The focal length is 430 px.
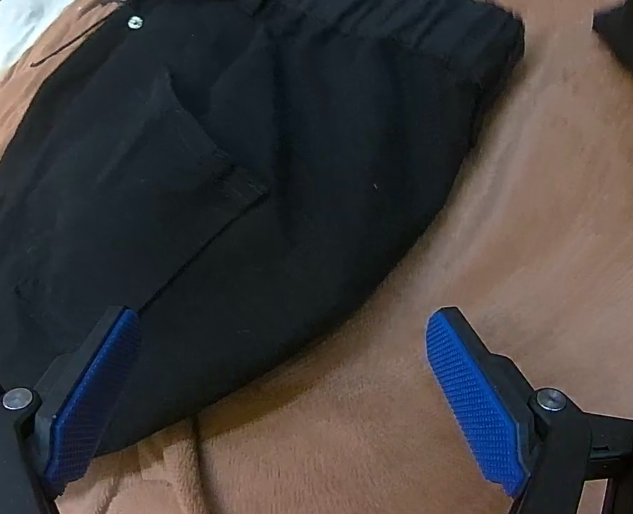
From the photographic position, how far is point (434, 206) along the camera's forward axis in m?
0.164

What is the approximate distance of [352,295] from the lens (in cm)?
16.0

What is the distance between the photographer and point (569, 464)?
2.34 inches

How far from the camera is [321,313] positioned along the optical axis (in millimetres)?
159

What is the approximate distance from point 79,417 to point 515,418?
82 millimetres

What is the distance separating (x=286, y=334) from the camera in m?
0.159

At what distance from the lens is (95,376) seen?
8.2cm

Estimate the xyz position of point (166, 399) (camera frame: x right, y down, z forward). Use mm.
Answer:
(-58, 58, 161)

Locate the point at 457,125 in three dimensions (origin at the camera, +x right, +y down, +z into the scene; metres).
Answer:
(0.058, -0.052, 0.167)

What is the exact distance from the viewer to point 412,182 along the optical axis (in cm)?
16.7

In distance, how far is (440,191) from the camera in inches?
6.48

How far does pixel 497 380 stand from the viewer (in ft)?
0.272

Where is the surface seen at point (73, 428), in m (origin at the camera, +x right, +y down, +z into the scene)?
(-0.044, 0.034, 0.069)
